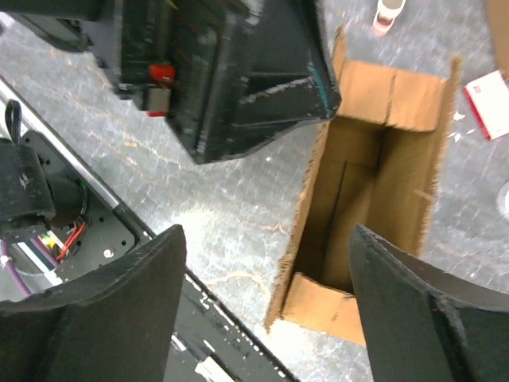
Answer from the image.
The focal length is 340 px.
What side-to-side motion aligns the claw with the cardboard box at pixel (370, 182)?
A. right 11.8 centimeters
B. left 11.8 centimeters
A
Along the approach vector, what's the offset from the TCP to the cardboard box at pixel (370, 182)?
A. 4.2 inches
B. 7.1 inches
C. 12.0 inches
B
